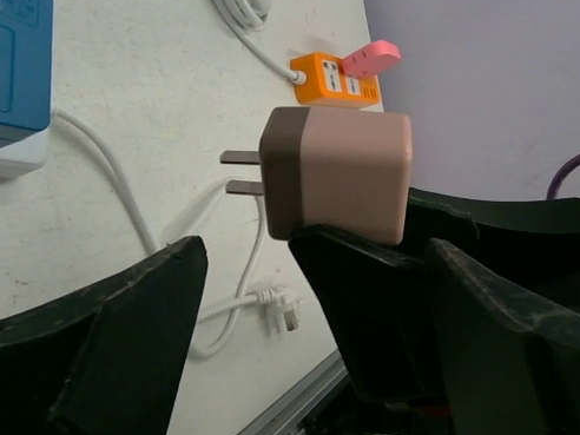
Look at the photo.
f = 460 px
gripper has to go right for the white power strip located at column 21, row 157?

No

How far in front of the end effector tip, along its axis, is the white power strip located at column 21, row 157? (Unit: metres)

0.069 m

